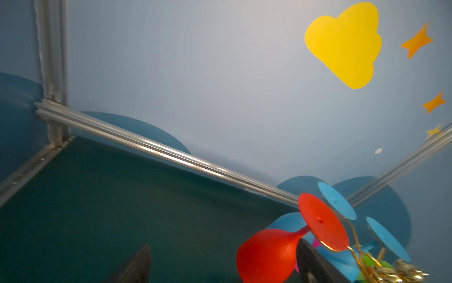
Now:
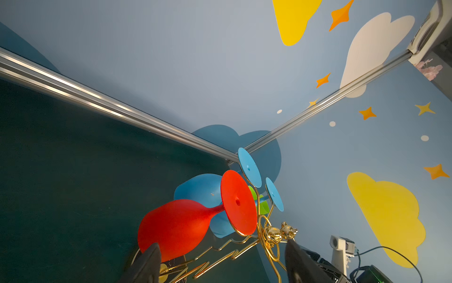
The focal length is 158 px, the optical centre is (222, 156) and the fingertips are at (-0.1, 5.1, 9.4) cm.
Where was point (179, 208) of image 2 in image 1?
[266, 236]
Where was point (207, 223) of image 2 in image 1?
[294, 247]
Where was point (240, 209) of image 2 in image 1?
[324, 226]
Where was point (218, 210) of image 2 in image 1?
[303, 232]
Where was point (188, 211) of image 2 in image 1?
[274, 238]
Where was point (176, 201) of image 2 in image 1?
[263, 231]
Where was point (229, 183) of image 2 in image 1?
[308, 203]
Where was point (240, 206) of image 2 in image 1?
[323, 224]
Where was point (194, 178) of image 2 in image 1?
[280, 218]
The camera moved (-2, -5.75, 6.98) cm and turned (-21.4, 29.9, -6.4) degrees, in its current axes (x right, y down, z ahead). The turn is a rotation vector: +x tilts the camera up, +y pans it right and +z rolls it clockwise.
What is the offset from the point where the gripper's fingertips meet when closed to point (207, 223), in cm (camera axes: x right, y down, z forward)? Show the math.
Match in image 1: (294, 247)
Lens distortion: small
With the camera's turn undone = (294, 247) rotated by (21.4, -29.9, 6.4) degrees = (198, 177)
Shift in y = 177 − 223 = -46 px
Pixels from centre = 177 − 156 = 21 px
Depth = (focal length × move down − pixels from centre × move ahead) ÷ shift = (158 × (-5.75) − 21 × 6.98) ÷ (-46) = (-908.5 − 146.58) ÷ (-46) = -1055.08 ÷ (-46) = 22.9 cm
Right of the camera ≈ -2.2 cm
Down from the camera ≈ 8.9 cm
Offset = (right, down, depth) − fingertips = (-2.2, 8.9, 22.9) − (-0.1, 5.1, 9.4) = (-2.1, 3.8, 13.5) cm
Between the fingers? no
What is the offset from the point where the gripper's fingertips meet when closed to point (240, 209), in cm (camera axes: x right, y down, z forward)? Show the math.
Match in image 1: (324, 226)
Lens distortion: small
With the camera's turn undone = (324, 226) rotated by (21.4, -29.9, 6.4) degrees = (222, 161)
Shift in y = 161 − 209 = -48 px
Pixels from centre = 161 − 156 = 5 px
Depth = (focal length × move down − pixels from centre × move ahead) ÷ shift = (158 × (-5.75) − 5 × 6.98) ÷ (-48) = (-908.5 − 34.9) ÷ (-48) = -943.4 ÷ (-48) = 19.7 cm
Right of the camera ≈ 2.3 cm
Down from the camera ≈ 6.0 cm
Offset = (right, down, depth) − fingertips = (2.3, 6.0, 19.7) − (-0.1, 5.1, 9.4) = (2.4, 0.9, 10.3) cm
Between the fingers? no
